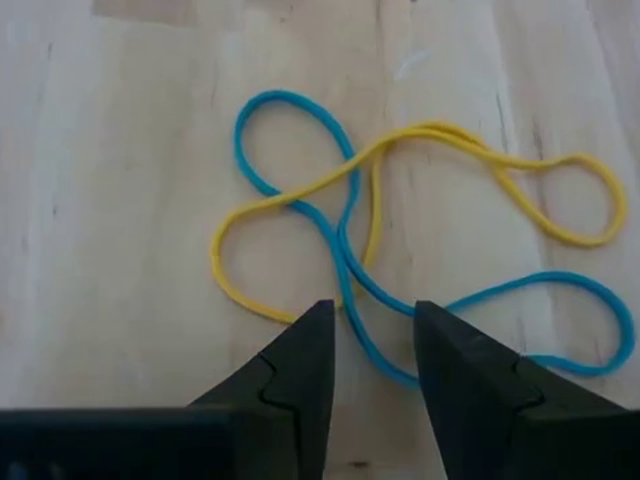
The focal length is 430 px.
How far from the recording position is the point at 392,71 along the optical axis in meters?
0.140

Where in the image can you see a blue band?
[534, 300]

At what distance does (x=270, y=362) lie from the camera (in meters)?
0.072

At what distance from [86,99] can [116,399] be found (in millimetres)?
79

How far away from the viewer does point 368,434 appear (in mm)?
103

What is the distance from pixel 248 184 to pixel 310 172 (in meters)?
0.018

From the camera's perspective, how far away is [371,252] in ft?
0.384

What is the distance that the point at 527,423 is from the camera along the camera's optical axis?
0.178ft

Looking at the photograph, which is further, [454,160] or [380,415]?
[454,160]

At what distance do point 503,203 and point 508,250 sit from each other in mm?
15

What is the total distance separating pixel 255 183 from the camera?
0.117 metres

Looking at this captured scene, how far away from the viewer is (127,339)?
0.101 meters

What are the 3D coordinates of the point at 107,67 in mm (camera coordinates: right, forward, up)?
(-60, 123, 49)

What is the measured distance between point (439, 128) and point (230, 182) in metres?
0.067

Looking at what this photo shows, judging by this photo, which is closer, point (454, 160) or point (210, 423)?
point (210, 423)

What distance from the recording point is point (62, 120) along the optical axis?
0.116m

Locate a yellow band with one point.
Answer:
(438,131)

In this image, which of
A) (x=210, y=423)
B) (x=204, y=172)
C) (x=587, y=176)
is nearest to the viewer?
(x=210, y=423)

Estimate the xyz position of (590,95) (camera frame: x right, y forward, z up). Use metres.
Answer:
(0.098, 0.152, 0.053)
